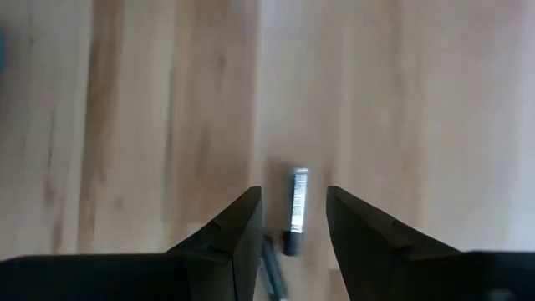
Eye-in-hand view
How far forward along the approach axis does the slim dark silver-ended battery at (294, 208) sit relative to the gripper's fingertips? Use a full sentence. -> Projected onto the approach axis, the distance from the fingertips to the slim dark silver-ended battery at (294, 208) comes to 2.3 cm.
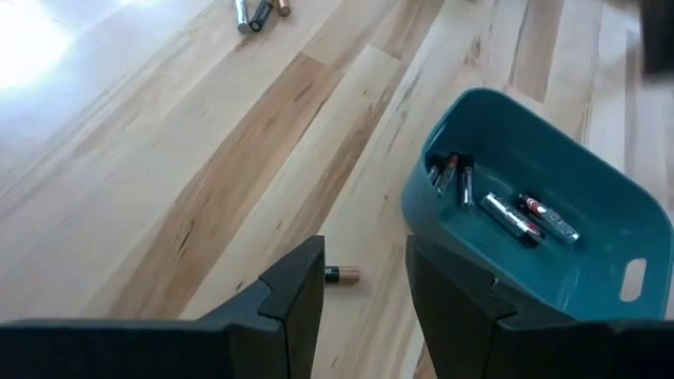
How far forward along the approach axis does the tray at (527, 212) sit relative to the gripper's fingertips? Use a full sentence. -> Projected onto the approach axis, the distance from the fingertips to the tray at (527, 212) comes to 14.2 cm.
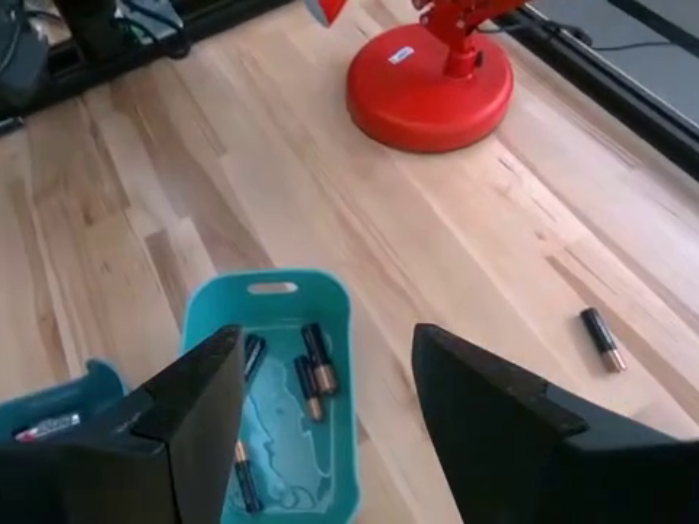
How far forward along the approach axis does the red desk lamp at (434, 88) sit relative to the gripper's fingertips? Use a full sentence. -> Projected onto the approach axis, the distance from the fingertips to the red desk lamp at (434, 88) comes to 34.2 cm.
